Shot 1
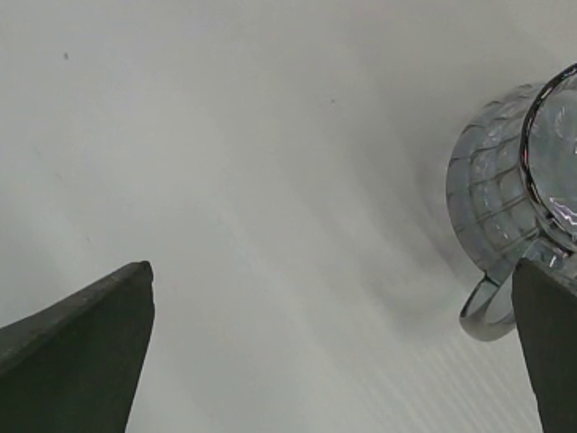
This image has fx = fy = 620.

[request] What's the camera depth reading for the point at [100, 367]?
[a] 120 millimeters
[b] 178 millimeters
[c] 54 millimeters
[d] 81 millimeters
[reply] a
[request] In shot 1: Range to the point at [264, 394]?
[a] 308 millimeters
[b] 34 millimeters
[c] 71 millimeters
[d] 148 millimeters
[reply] a
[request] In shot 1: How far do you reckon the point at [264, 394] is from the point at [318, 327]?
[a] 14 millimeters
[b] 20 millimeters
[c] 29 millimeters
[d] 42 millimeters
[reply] d
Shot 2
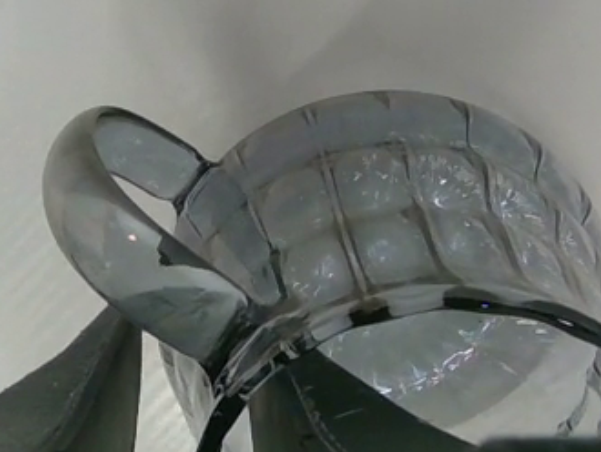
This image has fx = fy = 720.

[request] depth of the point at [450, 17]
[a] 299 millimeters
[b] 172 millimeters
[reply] b
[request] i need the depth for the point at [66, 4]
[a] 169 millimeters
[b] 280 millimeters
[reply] a
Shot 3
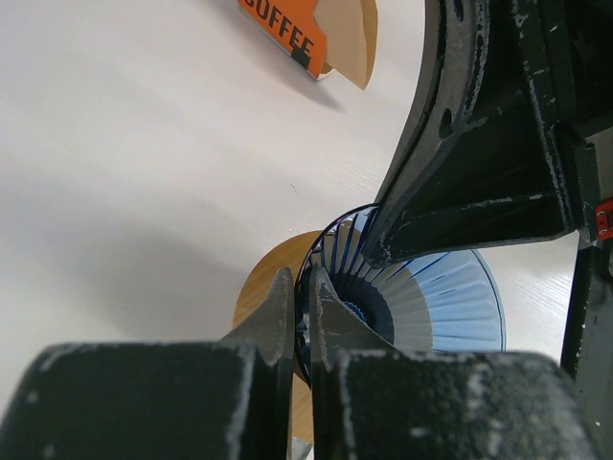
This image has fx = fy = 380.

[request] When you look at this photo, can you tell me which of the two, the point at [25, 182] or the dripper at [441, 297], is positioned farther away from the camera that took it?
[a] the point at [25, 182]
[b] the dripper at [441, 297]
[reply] a
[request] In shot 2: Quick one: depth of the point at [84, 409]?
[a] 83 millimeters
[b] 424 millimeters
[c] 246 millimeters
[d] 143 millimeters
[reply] a
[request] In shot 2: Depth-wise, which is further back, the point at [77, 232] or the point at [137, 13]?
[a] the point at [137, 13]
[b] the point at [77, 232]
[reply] a
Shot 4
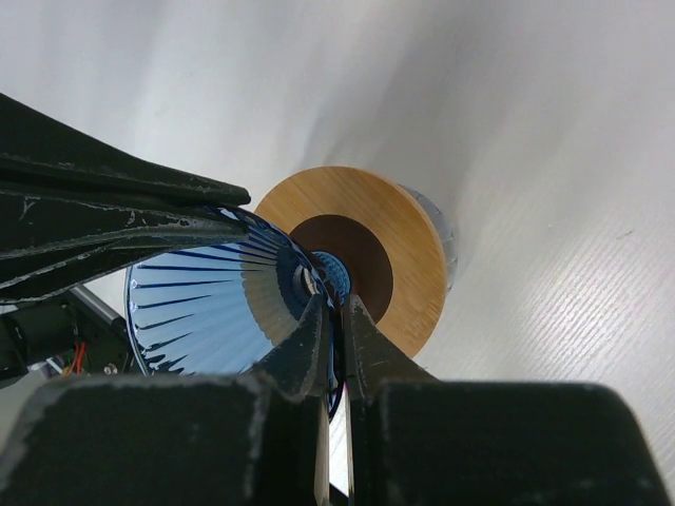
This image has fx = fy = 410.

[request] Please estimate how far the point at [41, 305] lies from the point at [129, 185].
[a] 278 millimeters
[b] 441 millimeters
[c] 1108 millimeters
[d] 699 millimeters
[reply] b
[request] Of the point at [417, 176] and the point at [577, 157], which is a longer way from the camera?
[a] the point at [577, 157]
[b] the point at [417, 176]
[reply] b
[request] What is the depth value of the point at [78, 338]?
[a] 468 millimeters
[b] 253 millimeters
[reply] a
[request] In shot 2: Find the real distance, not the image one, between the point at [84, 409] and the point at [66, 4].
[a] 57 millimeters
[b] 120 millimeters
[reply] b
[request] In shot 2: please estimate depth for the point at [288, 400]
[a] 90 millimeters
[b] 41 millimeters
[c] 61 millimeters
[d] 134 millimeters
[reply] a
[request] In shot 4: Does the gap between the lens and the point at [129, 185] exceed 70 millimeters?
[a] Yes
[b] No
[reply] a
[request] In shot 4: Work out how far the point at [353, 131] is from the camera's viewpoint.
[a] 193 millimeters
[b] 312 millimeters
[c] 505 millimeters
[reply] b
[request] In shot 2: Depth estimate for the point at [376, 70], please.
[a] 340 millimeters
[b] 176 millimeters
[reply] b
